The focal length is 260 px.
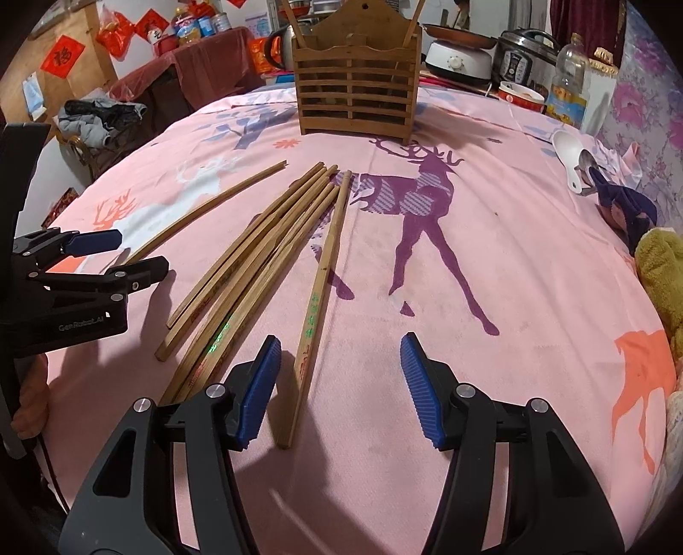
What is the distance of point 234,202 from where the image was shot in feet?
0.68

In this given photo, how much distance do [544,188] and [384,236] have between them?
202 mm

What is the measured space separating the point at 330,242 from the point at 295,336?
0.07m

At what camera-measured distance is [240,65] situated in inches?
56.48

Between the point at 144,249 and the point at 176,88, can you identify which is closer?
the point at 144,249

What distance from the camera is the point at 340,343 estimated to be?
0.13 metres

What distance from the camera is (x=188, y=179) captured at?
9.57 inches

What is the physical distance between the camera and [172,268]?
0.535 feet

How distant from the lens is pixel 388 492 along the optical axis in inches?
3.10

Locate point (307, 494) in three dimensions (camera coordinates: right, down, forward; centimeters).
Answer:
(-1.4, 9.2, 8.0)

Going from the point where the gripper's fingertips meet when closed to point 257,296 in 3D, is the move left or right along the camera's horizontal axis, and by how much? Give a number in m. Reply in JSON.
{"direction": "left", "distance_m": 0.049}

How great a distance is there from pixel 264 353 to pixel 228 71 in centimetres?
212.2

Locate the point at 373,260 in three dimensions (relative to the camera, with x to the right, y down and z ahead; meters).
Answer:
(0.019, -0.008, 0.160)

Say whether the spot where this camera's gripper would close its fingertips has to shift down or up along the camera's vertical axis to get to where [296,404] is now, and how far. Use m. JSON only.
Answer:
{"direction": "down", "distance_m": 0.023}

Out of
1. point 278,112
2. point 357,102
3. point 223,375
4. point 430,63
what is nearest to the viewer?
point 223,375

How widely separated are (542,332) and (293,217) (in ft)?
0.59

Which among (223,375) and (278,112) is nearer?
(223,375)

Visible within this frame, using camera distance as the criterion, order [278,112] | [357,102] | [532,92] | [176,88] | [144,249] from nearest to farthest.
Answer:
[144,249] < [357,102] < [278,112] < [532,92] < [176,88]

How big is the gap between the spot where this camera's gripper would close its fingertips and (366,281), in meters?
0.04

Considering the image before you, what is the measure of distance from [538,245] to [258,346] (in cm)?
20.4

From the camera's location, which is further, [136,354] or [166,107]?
[166,107]

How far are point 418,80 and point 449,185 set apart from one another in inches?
5.48

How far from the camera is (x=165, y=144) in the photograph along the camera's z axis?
35.0cm

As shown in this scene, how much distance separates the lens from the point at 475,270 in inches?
5.89

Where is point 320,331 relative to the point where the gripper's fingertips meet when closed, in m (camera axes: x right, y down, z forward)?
(-0.012, -0.006, 0.002)

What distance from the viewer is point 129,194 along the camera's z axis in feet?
0.80

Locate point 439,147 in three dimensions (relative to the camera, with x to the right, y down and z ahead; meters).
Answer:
(0.110, -0.140, 0.257)
